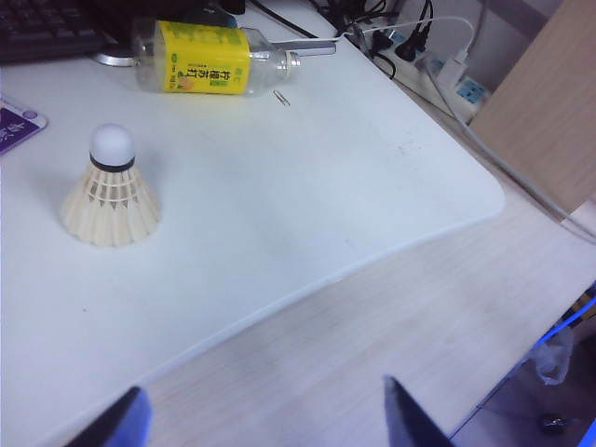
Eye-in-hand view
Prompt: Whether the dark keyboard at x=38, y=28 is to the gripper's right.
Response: No.

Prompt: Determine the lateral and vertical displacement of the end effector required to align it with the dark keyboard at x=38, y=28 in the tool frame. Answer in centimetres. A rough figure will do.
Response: The gripper should go 24 centimetres left and 5 centimetres up.

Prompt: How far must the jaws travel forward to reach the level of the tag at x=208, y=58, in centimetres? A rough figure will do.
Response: Something like 37 centimetres.

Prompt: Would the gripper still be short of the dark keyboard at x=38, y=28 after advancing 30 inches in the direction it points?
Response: No.

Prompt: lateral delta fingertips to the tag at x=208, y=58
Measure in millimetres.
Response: Roughly 88 millimetres left for the tag at x=208, y=58.

